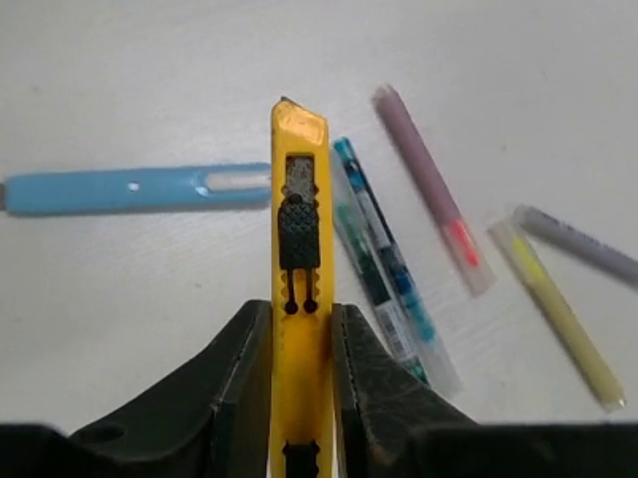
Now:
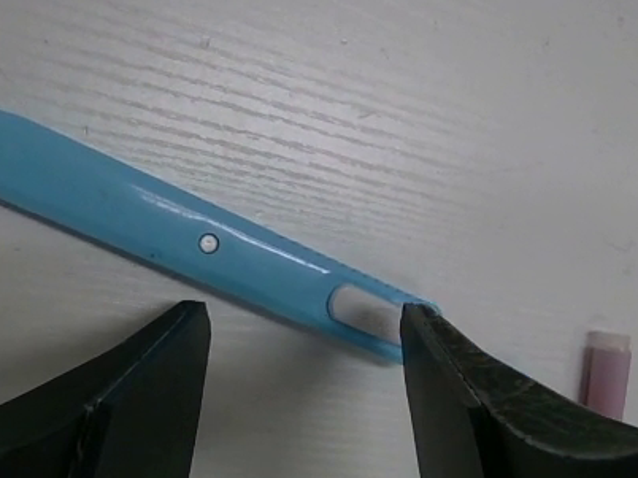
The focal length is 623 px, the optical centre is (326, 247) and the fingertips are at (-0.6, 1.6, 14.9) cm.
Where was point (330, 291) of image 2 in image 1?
[202, 179]
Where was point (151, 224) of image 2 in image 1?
[106, 191]
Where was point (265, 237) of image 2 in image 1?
[158, 171]
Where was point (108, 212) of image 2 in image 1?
[86, 194]
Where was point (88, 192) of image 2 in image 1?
[73, 191]
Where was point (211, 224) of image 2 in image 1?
[133, 177]
